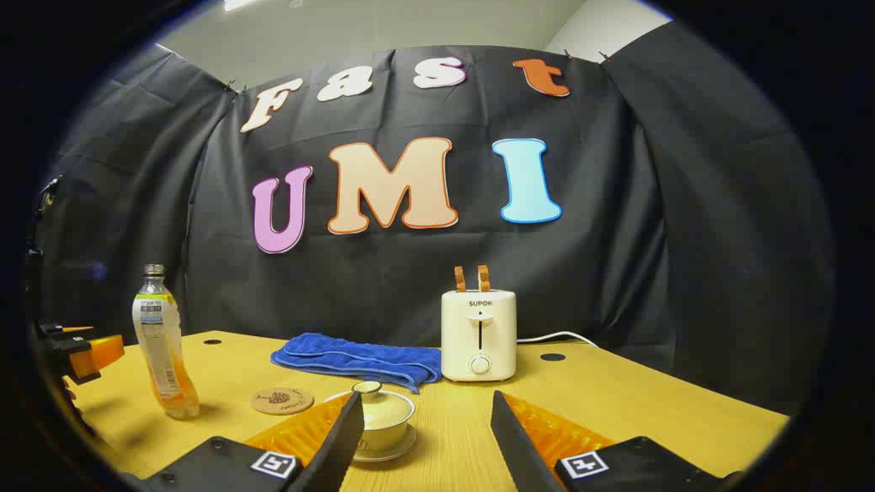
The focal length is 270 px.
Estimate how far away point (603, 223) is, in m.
0.622
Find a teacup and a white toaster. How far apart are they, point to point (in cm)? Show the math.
Teacup: pixel (383, 417), depth ≈ 20.7 cm
White toaster: pixel (477, 334), depth ≈ 43.5 cm
Gap across the image ≈ 12.1 cm
Depth gap = 43.5 - 20.7 = 22.8 cm
Total distance = √(gap across the image² + depth gap²) = √(12.1² + 22.8²) = 25.8 cm
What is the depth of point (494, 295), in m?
0.436
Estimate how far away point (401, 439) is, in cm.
22.4
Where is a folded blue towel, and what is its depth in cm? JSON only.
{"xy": [356, 359], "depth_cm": 49.0}
